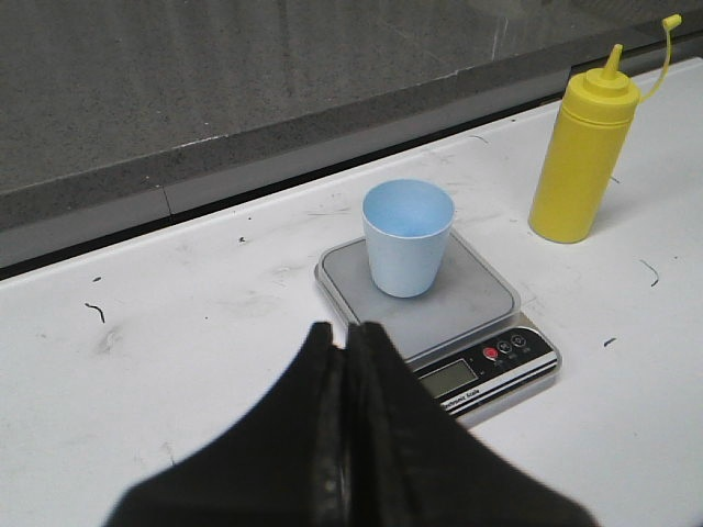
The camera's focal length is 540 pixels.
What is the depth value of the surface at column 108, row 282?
53.5 cm.
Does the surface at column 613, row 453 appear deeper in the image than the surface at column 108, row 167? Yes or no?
No.
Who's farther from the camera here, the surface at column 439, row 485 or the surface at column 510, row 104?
The surface at column 510, row 104.
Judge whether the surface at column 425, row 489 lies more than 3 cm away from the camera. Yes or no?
Yes.
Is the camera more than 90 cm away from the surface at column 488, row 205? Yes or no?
No.
